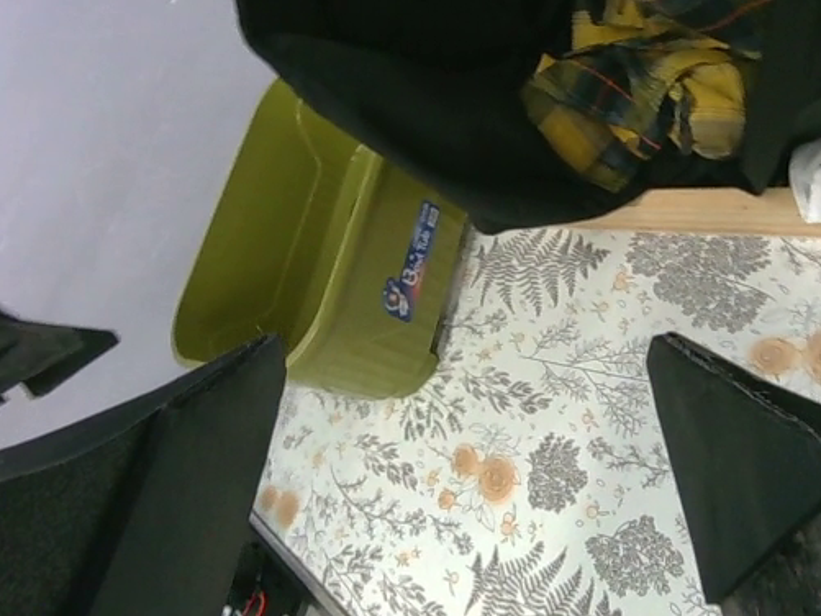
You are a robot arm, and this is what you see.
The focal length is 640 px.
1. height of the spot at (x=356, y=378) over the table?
~3.2 inches.
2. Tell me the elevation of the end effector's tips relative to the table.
~14.2 inches.
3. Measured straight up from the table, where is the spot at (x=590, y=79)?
~5.1 inches.
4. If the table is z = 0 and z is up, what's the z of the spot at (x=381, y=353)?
~3.1 inches.
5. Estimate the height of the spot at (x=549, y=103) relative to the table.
~5.2 inches.
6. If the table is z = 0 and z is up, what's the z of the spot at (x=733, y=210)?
~1.8 inches.
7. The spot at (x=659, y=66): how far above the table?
~4.7 inches.
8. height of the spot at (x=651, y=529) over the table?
~0.0 inches.
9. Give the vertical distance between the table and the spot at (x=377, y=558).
~0.0 inches.
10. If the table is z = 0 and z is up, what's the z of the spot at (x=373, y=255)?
~5.1 inches.
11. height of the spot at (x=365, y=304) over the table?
~4.9 inches.
